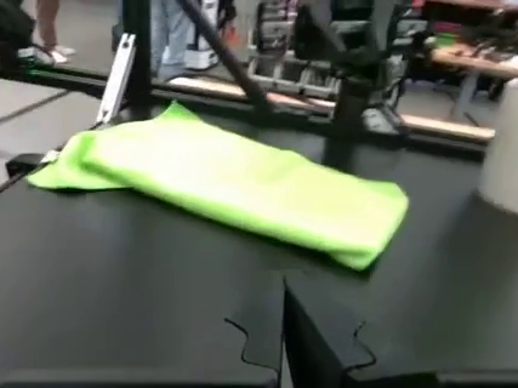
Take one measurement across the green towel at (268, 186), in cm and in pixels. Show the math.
True size ≈ 37.8 cm
Endpoints: (74, 136), (400, 221)
Size in pixels = √((400 − 74)² + (221 − 136)²) = 337 px
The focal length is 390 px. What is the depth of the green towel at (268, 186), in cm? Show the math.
Distance = focal length × true size / size in pixels = 390 × 37.8 / 337 = 43.7 cm
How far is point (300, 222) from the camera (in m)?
0.389
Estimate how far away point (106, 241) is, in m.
0.356
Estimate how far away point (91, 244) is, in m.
0.351
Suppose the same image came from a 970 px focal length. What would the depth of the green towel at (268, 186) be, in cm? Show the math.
Distance = focal length × true size / size in pixels = 970 × 37.8 / 337 = 108.8 cm
